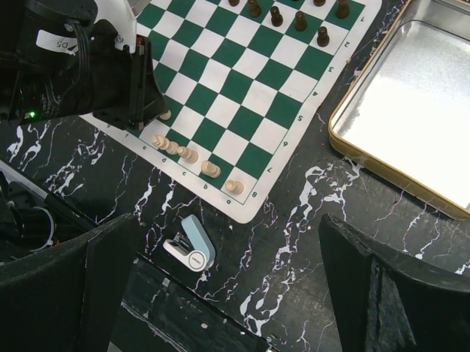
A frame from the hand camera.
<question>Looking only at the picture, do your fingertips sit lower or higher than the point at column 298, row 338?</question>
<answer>The fingertips are higher in the picture.</answer>
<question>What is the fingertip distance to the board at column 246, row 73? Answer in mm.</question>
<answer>It measures 330 millimeters.</answer>
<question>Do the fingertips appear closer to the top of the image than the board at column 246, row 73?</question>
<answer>No.</answer>
